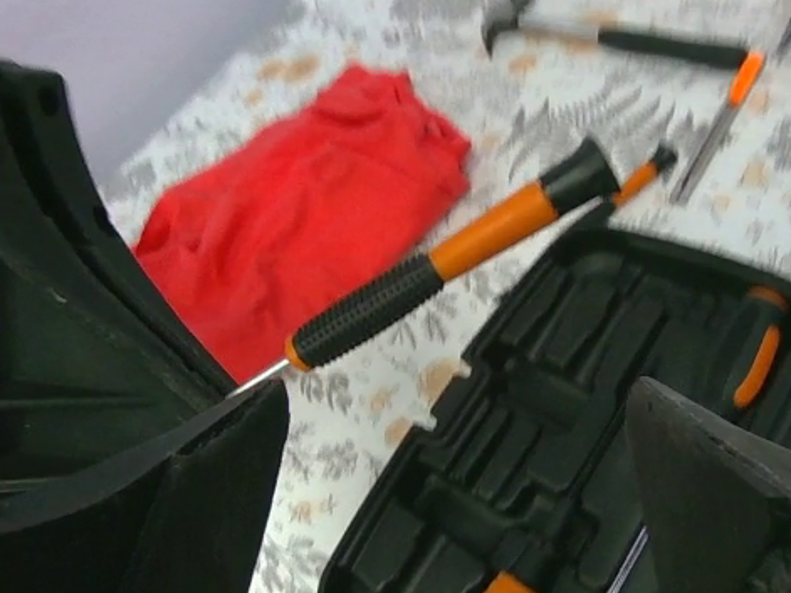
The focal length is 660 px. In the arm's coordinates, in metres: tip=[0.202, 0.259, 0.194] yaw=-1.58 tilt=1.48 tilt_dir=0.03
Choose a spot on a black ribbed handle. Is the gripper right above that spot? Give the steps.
Black ribbed handle: pixel (412, 281)
Where the gripper would land: (602, 563)
Offset right in the picture ≈ -0.007 m
Offset up in the picture ≈ 0.028 m
Picture right, in the arm's axes = (cos(yaw), sin(yaw)) = (cos(-1.58), sin(-1.58)) = (-0.009, -1.000)
Picture up, in the arm's axes = (-sin(yaw), cos(yaw)) = (1.000, -0.009)
Move = offset right · picture right + offset up · picture up = -0.007 · (-0.009, -1.000) + 0.028 · (1.000, -0.009) = (0.028, 0.007) m
New position = tip + move = (0.202, 0.259) + (0.028, 0.007) = (0.230, 0.266) m
Length of the move = √(0.028² + 0.007²) = 0.029 m
Lined up (within 0.02 m)? 0.029 ≥ 0.02, so no
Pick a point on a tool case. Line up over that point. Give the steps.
Tool case: pixel (524, 452)
Where the gripper would land: (602, 563)
Offset right in the picture ≈ -0.030 m
Offset up in the picture ≈ 0.054 m
Picture right, in the arm's axes = (cos(yaw), sin(yaw)) = (cos(-1.58), sin(-1.58)) = (-0.009, -1.000)
Picture up, in the arm's axes = (-sin(yaw), cos(yaw)) = (1.000, -0.009)
Move = offset right · picture right + offset up · picture up = -0.030 · (-0.009, -1.000) + 0.054 · (1.000, -0.009) = (0.054, 0.030) m
New position = tip + move = (0.202, 0.259) + (0.054, 0.030) = (0.256, 0.289) m
Length of the move = √(0.054² + 0.030²) = 0.062 m
Lined up already (within 0.02 m)? 0.062 ≥ 0.02, so no
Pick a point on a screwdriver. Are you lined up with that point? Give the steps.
Screwdriver: pixel (583, 178)
Where the gripper would land: (602, 563)
Offset right in the picture ≈ 0.037 m, after correcting for the viewing angle (in raw pixels, the point is left of the landing spot)
Offset up in the picture ≈ 0.041 m
Picture right, in the arm's axes = (cos(yaw), sin(yaw)) = (cos(-1.58), sin(-1.58)) = (-0.009, -1.000)
Picture up, in the arm's axes = (-sin(yaw), cos(yaw)) = (1.000, -0.009)
Move = offset right · picture right + offset up · picture up = 0.037 · (-0.009, -1.000) + 0.041 · (1.000, -0.009) = (0.041, -0.037) m
New position = tip + move = (0.202, 0.259) + (0.041, -0.037) = (0.243, 0.222) m
Length of the move = √(0.041² + (-0.037)²) = 0.055 m
Lined up (within 0.02 m)? 0.055 ≥ 0.02, so no
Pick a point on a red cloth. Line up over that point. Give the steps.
Red cloth: pixel (286, 225)
Where the gripper would land: (602, 563)
Offset right in the picture ≈ -0.190 m
Offset up in the picture ≈ 0.239 m
Picture right, in the arm's axes = (cos(yaw), sin(yaw)) = (cos(-1.58), sin(-1.58)) = (-0.009, -1.000)
Picture up, in the arm's axes = (-sin(yaw), cos(yaw)) = (1.000, -0.009)
Move = offset right · picture right + offset up · picture up = -0.190 · (-0.009, -1.000) + 0.239 · (1.000, -0.009) = (0.241, 0.188) m
New position = tip + move = (0.202, 0.259) + (0.241, 0.188) = (0.443, 0.447) m
Length of the move = √(0.241² + 0.188²) = 0.306 m
Lined up already (within 0.02 m)? 0.306 ≥ 0.02, so no
